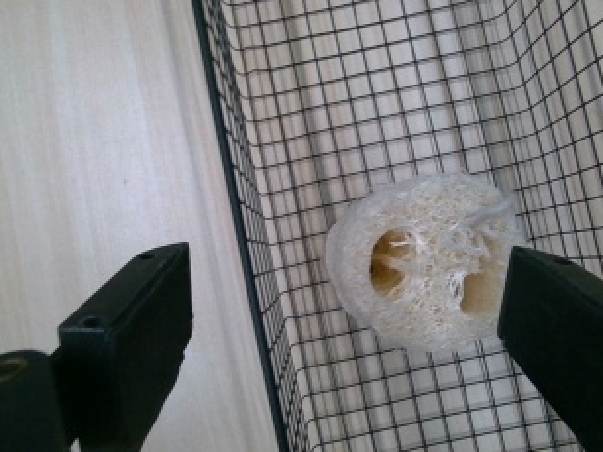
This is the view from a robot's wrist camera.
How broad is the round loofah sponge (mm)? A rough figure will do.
63
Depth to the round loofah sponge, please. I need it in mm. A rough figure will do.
141
